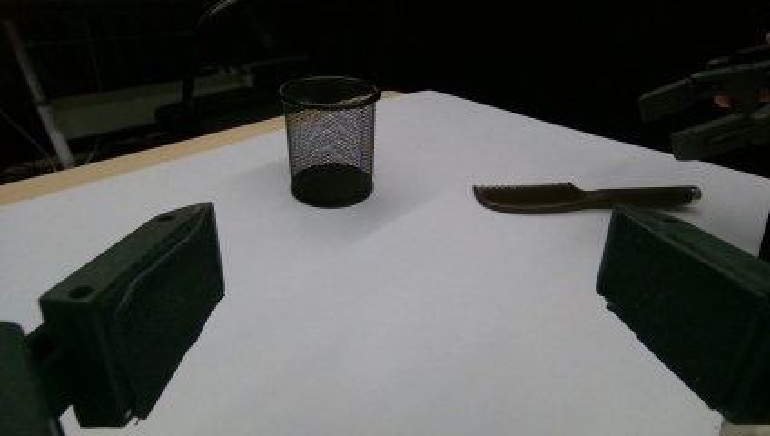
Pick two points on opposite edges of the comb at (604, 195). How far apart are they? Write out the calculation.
True size ≈ 22.4 cm
Opposite edges: (477, 201), (702, 192)
Size in pixels = √((702 − 477)² + (201 − 192)²) = 225 px
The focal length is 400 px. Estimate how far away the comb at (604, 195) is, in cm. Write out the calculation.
Depth = focal length × true size / size in pixels = 400 × 22.4 / 225 = 39.8 cm
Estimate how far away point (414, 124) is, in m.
0.568
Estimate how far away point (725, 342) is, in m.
0.068
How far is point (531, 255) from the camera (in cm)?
32.4
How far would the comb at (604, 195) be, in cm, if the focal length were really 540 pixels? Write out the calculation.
Depth = focal length × true size / size in pixels = 540 × 22.4 / 225 = 53.8 cm
